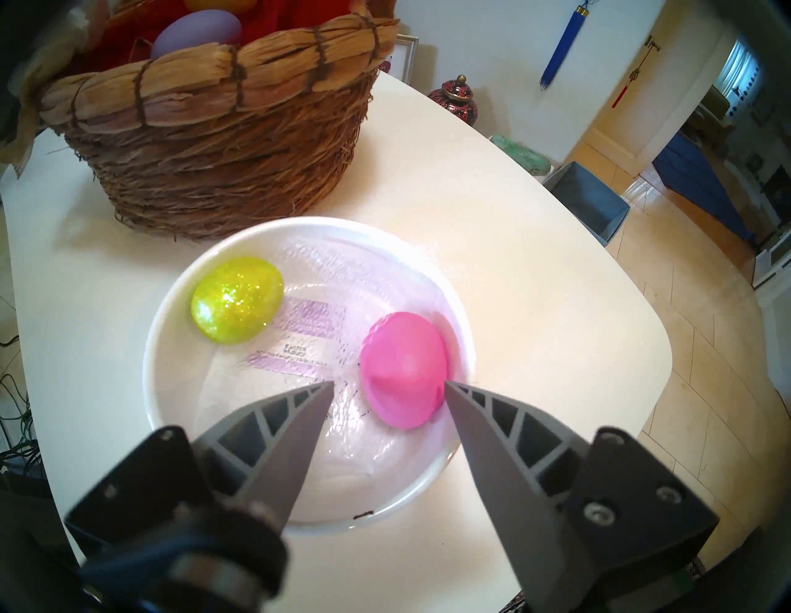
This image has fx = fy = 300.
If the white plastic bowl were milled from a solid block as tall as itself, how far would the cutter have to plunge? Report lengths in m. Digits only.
0.04
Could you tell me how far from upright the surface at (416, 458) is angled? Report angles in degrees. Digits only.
14
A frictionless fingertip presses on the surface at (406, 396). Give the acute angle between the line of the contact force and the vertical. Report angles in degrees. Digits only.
35
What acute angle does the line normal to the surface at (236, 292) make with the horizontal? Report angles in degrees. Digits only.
82
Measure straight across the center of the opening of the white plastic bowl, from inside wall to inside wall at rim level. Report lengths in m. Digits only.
0.13
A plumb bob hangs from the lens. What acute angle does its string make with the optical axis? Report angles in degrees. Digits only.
30
